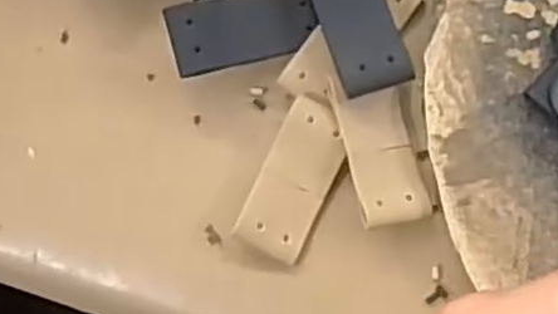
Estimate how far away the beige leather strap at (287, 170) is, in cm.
33.2
